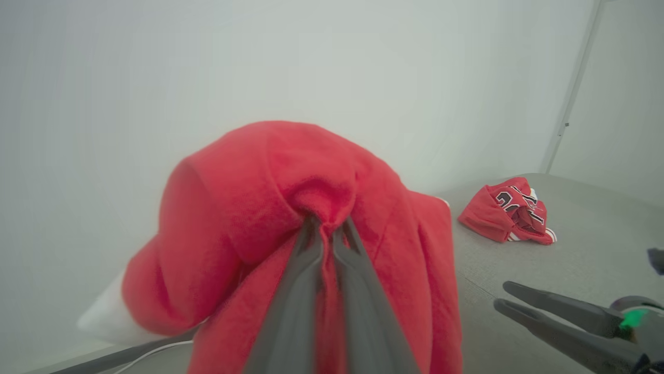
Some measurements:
<question>Given the point at (172,351) and the point at (60,42), return the one closer to the camera.</question>
<answer>the point at (60,42)</answer>
<question>closer one? the point at (457,215) / the point at (236,102)</question>
<answer>the point at (236,102)</answer>
<question>Guess how far the point at (397,130) is from the lens. Roughly is fine.</question>
<answer>781 millimetres</answer>
<question>How far back from the lens is the point at (240,65)? Roughly is fine.</question>
<answer>488 millimetres</answer>
<question>Quick one: depth of the point at (258,36)? Roughly is fine.</question>
<answer>481 millimetres</answer>
